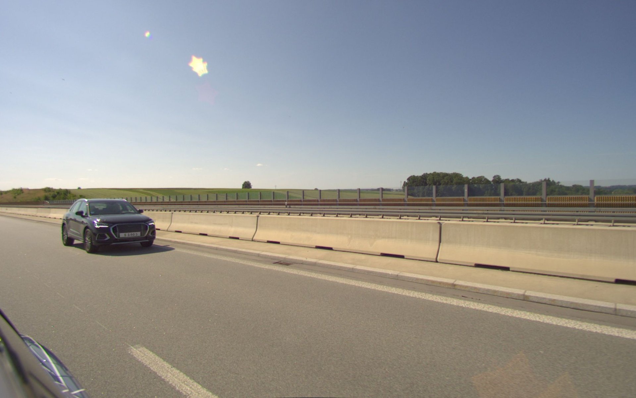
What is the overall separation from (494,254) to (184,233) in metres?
11.4

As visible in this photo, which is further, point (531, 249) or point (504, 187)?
point (504, 187)

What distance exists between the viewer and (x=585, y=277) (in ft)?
17.0

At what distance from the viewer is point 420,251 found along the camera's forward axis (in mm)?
6986

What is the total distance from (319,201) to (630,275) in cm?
2359

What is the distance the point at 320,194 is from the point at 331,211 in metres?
3.19

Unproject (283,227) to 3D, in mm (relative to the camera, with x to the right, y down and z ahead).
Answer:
(-894, 870, 10014)

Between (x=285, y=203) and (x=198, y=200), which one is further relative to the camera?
(x=198, y=200)

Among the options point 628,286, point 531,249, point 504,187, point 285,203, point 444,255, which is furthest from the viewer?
point 285,203

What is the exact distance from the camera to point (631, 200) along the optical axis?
613 inches

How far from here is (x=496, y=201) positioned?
1926 cm

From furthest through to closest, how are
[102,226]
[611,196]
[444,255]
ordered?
[611,196]
[102,226]
[444,255]

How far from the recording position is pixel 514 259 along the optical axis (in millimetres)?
5875

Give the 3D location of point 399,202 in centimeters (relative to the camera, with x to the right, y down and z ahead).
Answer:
(609, 32, 2332)

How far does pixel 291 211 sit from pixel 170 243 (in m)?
16.8

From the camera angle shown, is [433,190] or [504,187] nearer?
[504,187]

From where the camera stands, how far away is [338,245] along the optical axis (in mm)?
8470

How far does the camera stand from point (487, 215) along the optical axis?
18.4 m

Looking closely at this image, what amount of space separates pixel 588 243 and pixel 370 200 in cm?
1962

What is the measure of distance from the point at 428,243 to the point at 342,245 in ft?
7.13

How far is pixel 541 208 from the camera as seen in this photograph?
16.9 m

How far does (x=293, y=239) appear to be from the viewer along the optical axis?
951cm

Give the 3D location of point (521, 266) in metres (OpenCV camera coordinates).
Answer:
(3.65, 1.17, 5.80)
